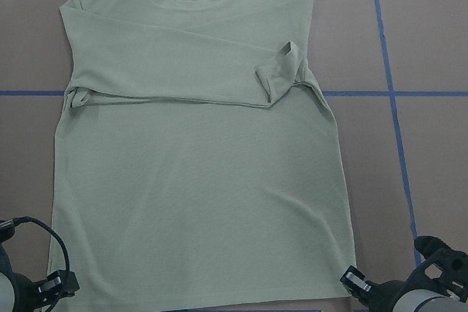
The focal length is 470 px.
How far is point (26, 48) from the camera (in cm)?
93.3
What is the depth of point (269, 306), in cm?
76.4
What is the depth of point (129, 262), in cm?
78.6
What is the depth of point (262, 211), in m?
0.817
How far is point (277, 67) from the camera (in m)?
0.905
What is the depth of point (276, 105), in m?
0.889
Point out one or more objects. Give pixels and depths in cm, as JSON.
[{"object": "olive green long-sleeve shirt", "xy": [227, 185], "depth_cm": 83.5}]
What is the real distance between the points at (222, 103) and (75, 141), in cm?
28.3
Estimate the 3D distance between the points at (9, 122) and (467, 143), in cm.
85.5
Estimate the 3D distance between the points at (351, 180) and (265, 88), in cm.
23.3
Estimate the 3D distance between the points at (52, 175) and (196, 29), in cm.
40.2
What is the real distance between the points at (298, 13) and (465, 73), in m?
0.352
